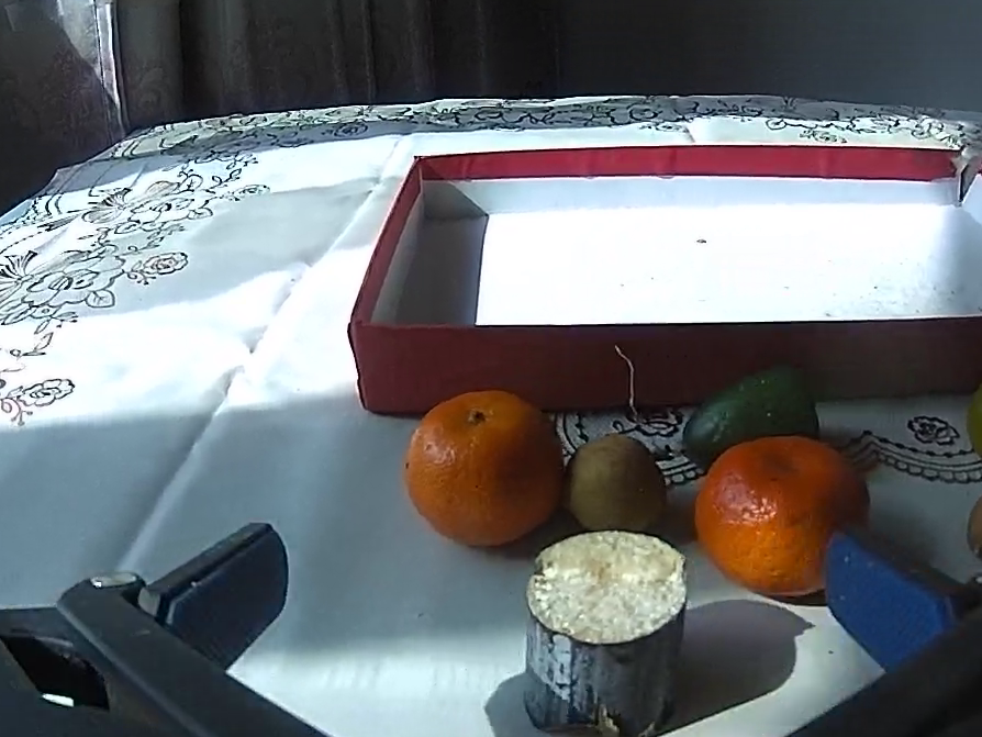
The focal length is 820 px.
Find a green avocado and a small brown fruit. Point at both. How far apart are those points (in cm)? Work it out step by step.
Green avocado: at (772, 402), depth ≈ 23.5 cm
Small brown fruit: at (613, 477), depth ≈ 21.4 cm
Difference across the image ≈ 5.2 cm
Depth difference = 23.5 − 21.4 = 2.1 cm
Total distance = √(difference across the image² + depth difference²) = √(5.2² + 2.1²) = 5.6 cm
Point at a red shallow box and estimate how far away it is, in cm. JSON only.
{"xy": [539, 274], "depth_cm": 37.1}
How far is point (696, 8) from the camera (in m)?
1.272
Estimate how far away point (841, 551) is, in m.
0.129
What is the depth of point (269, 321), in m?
0.340
